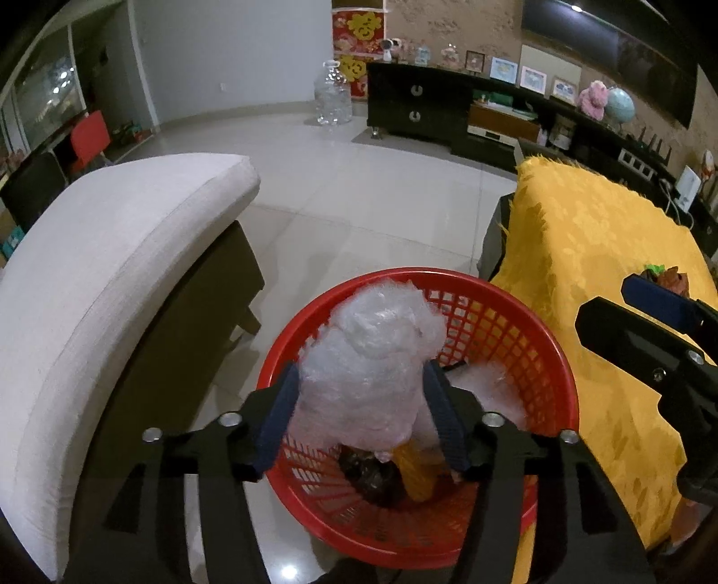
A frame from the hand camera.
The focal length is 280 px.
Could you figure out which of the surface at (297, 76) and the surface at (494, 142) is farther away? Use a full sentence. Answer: Out of the surface at (297, 76) and the surface at (494, 142), the one further from the camera is the surface at (297, 76).
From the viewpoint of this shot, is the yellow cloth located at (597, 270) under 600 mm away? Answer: Yes.
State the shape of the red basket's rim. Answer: The rim of the red basket is round.
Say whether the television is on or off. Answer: Off, with a dark screen
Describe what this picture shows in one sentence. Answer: A black gripper is over a red plastic basket holding crumpled clear plastic and other items, in a living room with a pale couch, a yellow-covered table and a dark cabinet along the wall.
